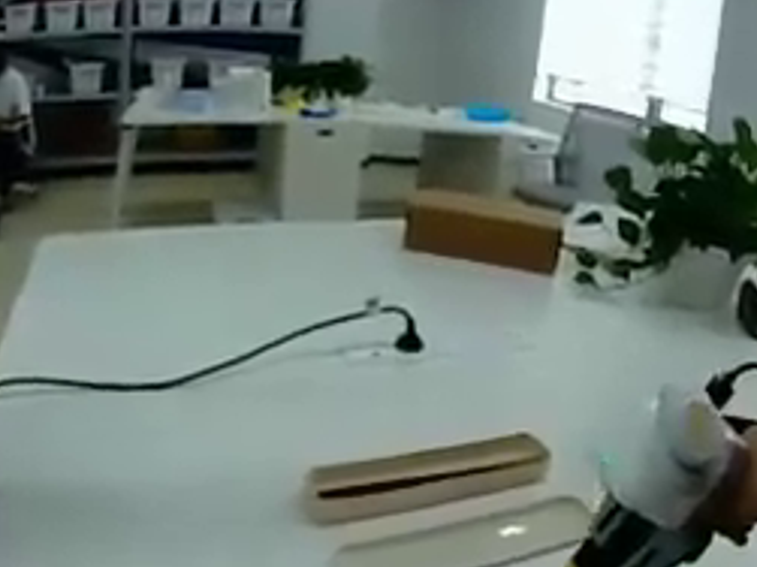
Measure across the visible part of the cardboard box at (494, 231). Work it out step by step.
Real size ≈ 29.4 cm
Opposite edges: (408, 215), (560, 243)
Size in the image = sqrt((560 - 408)^2 + (243 - 215)^2) = 155 px
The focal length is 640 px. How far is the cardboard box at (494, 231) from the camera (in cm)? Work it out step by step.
Depth = focal length * real size / size in the image = 640 * 29.4 / 155 = 121.4 cm
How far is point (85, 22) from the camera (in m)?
4.841
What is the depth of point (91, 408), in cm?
63.9
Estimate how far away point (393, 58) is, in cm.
599.3
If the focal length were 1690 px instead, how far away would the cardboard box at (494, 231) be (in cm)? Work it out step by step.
Depth = focal length * real size / size in the image = 1690 * 29.4 / 155 = 320.6 cm
